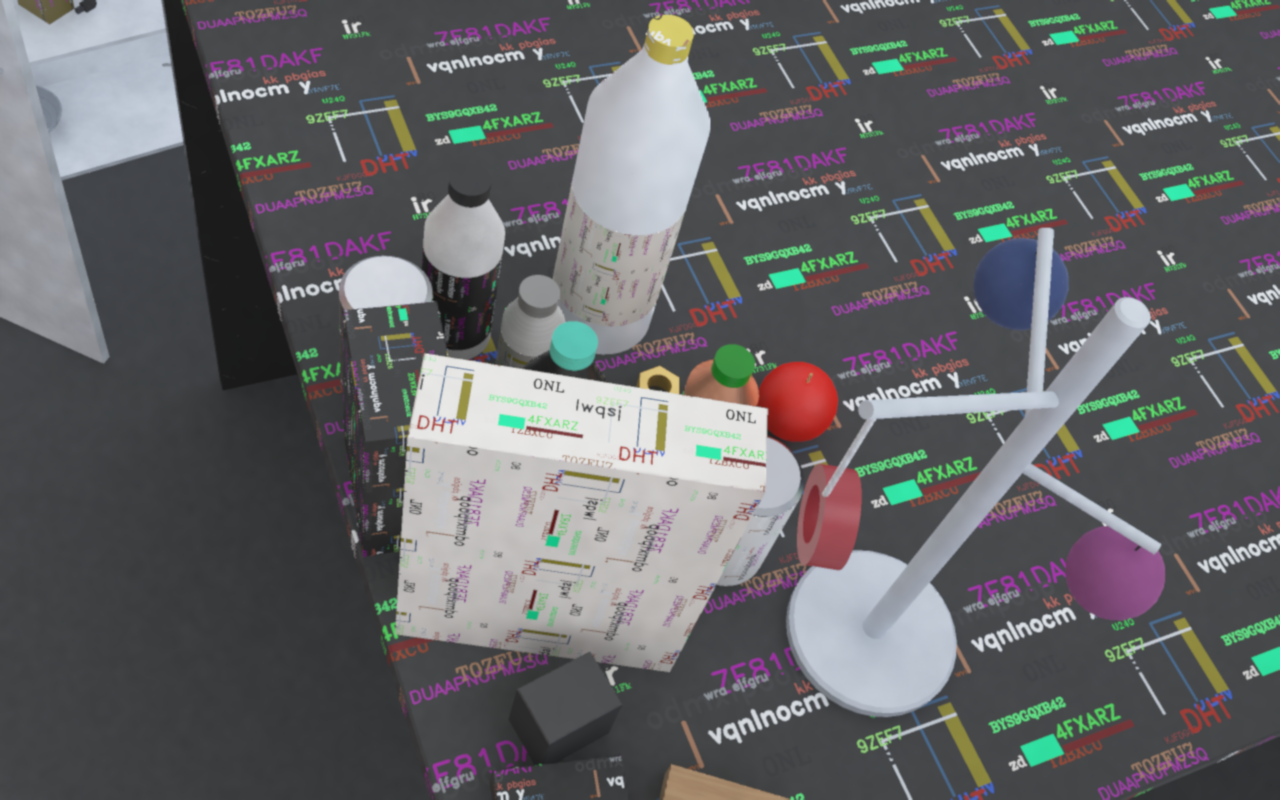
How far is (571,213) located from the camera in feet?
3.275

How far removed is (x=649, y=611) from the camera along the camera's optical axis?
87.5 centimetres

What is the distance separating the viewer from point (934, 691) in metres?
0.974

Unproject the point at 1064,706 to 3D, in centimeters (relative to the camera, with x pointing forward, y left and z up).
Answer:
(100.1, -32.1, -23.2)

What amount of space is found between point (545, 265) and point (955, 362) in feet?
1.209

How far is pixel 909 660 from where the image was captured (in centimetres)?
98.3

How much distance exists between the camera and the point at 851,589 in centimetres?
100.7

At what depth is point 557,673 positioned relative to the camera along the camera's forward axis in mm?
880

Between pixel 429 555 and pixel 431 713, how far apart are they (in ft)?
0.475

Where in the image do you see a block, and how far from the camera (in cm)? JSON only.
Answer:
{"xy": [564, 710], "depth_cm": 86.7}

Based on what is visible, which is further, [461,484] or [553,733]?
[553,733]

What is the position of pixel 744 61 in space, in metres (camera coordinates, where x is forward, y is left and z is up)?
(1.325, -0.105, 0.339)

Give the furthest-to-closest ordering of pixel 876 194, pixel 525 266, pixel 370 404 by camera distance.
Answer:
1. pixel 876 194
2. pixel 525 266
3. pixel 370 404

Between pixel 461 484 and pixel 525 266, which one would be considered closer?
pixel 461 484

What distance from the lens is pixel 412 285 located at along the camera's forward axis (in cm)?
95.3

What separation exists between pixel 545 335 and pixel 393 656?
0.840 feet

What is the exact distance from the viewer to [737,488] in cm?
73.3

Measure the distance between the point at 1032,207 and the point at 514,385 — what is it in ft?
2.392
